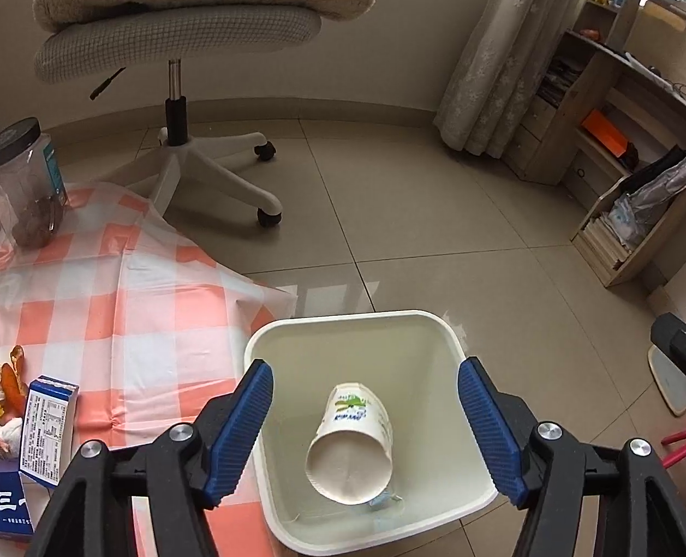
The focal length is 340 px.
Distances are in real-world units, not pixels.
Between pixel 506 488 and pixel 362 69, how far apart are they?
1.369 metres

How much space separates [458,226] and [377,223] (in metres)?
0.262

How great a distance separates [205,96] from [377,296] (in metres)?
0.985

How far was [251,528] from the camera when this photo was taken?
0.205 metres

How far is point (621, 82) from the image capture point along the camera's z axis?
0.882 m

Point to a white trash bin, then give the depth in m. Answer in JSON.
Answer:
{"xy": [430, 327], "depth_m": 0.370}

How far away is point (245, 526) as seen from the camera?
0.205m

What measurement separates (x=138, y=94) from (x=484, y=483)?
142.6 cm

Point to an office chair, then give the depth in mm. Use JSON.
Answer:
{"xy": [182, 46], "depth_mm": 339}

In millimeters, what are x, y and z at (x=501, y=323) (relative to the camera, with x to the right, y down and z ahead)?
(382, 110, 743)

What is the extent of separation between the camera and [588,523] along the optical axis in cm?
41.9

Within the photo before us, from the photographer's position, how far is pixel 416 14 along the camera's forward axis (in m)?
0.962

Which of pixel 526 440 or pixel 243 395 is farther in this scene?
pixel 243 395

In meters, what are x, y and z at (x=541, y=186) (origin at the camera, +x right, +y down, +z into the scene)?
(0.908, -0.428, 1.314)

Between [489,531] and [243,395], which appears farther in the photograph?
[489,531]

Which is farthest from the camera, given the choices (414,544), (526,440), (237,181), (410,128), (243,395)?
(410,128)

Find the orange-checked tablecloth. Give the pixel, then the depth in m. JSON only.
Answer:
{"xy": [100, 302], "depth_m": 0.301}

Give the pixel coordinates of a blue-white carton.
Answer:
(48, 430)

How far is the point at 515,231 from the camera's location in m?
1.010

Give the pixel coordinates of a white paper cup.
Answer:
(352, 452)

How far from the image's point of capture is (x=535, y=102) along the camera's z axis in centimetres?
108.3

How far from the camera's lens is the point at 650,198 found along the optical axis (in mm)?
685
